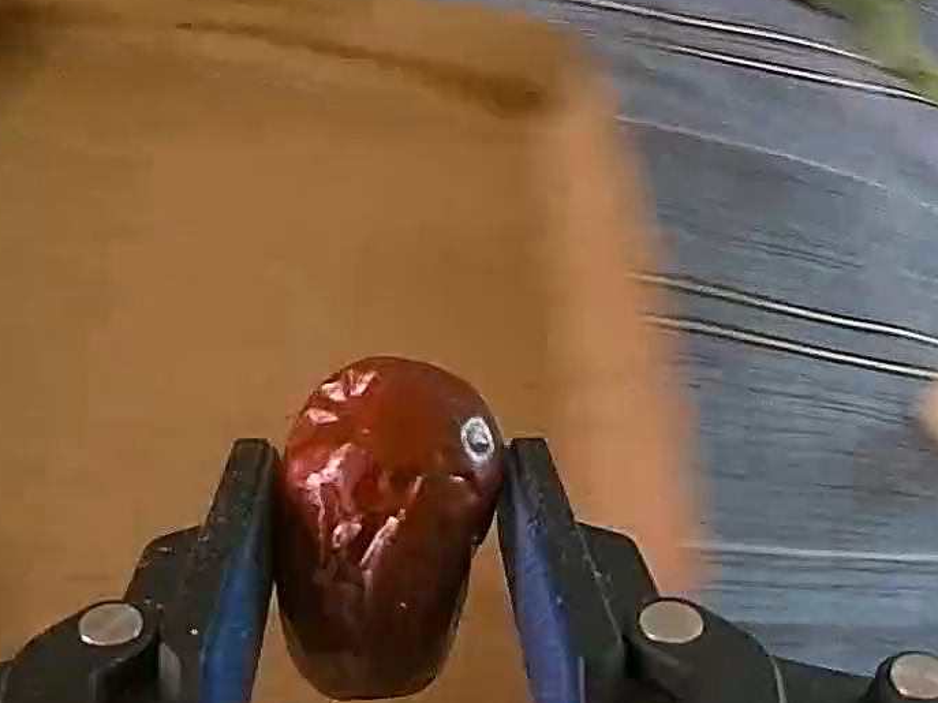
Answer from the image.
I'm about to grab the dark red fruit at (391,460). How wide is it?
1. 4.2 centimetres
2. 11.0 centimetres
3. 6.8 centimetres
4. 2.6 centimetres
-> 4.
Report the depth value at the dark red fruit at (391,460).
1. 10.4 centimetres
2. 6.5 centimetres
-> 1.
